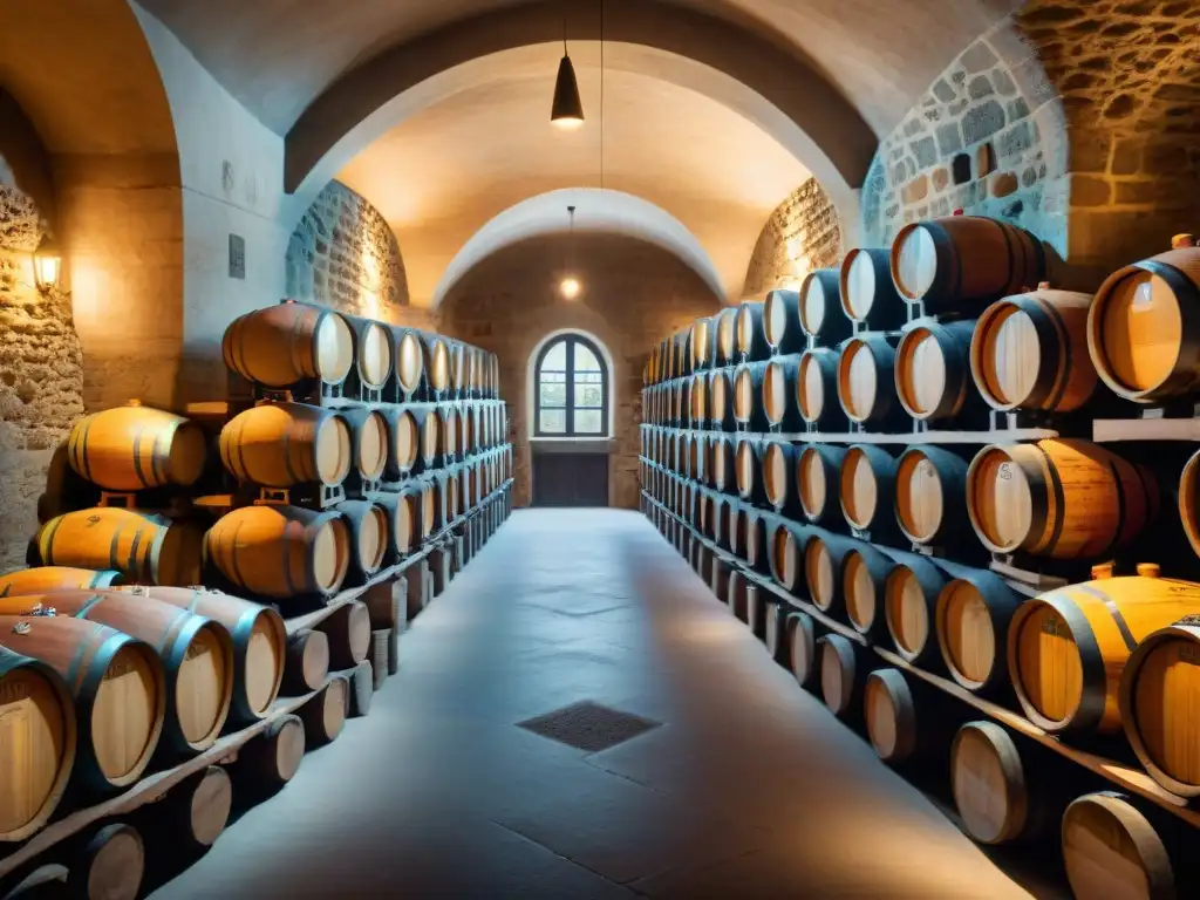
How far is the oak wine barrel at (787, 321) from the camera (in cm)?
529.3
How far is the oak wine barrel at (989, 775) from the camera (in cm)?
271.9
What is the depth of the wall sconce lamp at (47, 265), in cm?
469.1
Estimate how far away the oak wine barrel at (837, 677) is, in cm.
402.3
